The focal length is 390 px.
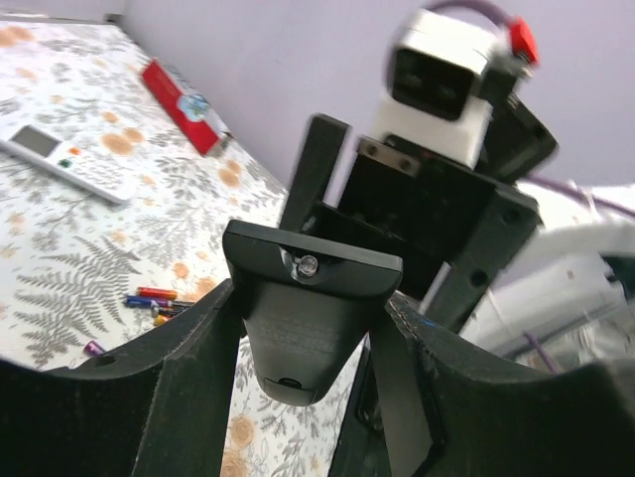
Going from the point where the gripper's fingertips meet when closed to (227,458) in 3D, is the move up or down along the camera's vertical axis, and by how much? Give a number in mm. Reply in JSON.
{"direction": "down", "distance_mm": 190}

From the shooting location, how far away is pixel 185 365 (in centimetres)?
7.4

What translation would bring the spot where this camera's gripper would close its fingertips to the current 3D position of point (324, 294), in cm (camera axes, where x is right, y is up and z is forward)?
(0.5, 0.4, -4.3)

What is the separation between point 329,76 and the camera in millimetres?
694

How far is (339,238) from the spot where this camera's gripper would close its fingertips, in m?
0.082

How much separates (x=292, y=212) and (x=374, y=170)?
0.051m

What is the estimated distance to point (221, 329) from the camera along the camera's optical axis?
105 mm

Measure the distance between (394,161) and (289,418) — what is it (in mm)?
350

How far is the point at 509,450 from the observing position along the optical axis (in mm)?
47

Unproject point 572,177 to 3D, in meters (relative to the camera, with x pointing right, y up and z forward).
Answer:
(0.444, 0.109, 0.649)

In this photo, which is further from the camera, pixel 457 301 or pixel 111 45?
pixel 111 45

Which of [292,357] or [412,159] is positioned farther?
[412,159]

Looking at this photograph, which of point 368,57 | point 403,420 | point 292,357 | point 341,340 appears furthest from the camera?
point 368,57

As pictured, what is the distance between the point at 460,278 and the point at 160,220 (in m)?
0.415

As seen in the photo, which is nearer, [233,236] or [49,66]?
[233,236]

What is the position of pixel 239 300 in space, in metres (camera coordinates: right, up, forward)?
(-0.022, -0.018, 0.123)

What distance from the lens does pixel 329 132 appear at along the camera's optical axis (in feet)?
0.656

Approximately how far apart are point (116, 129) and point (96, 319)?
30.2 centimetres

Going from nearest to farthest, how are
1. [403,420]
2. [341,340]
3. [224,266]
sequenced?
[403,420] < [341,340] < [224,266]

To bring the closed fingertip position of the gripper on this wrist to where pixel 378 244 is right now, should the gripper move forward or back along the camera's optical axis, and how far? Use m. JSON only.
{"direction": "forward", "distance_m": 0.072}

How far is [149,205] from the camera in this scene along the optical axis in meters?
0.504

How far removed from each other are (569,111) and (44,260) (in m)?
0.744

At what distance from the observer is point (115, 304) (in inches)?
15.42

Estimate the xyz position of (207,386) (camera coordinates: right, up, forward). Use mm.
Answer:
(-23, -33, 89)

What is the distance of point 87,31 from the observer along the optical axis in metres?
0.646

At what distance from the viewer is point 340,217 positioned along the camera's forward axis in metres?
0.222

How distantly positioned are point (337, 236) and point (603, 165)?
0.625 metres
